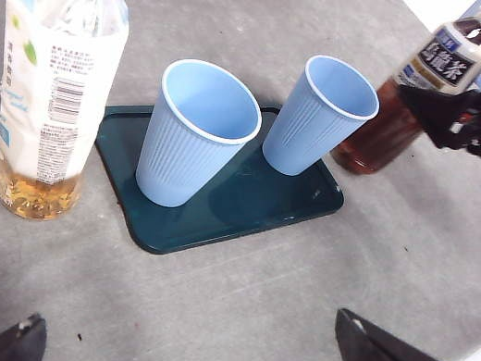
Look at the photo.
Looking at the image, does the tray near (250,198) sit to the right of the end effector? Yes or no?
Answer:
yes
What is the lateral distance, with direction, from the gripper tips to the bottle near (65,45) in inches?
Answer:
left by 2.5
Estimate the distance between the camera and the bottle near (65,45). Measure in inches. Number only.
Answer:
8.1
How far does the TCP still need to travel forward to reach the level of the tray near (250,198) in inches? Number only.
Answer:
12.3
